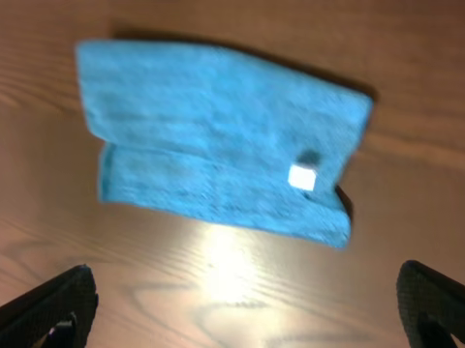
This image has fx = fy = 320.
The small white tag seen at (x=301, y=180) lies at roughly 291 mm from the camera.
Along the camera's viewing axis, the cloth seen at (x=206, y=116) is 323 mm out.
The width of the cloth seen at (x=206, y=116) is 180 mm.
